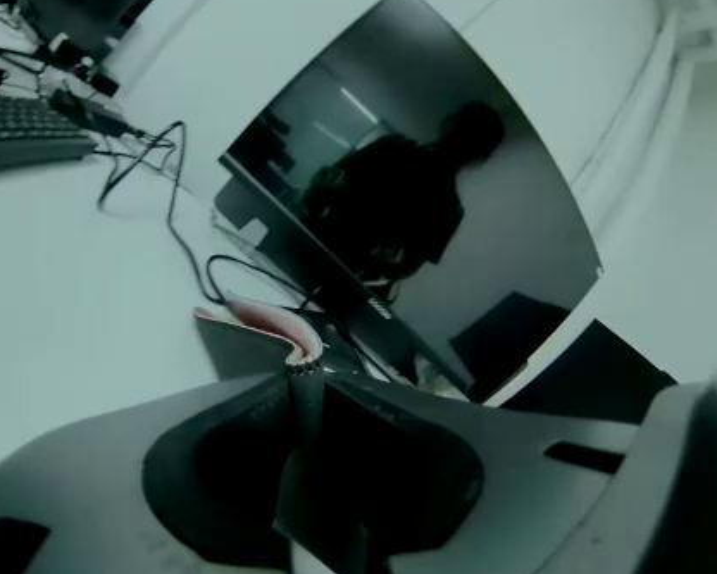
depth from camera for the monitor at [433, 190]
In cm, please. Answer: around 34.5 cm
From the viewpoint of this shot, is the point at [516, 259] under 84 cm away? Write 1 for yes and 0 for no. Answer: 1
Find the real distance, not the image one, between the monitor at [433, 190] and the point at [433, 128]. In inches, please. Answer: around 3.3 in
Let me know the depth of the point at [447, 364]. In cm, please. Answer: around 45.6 cm
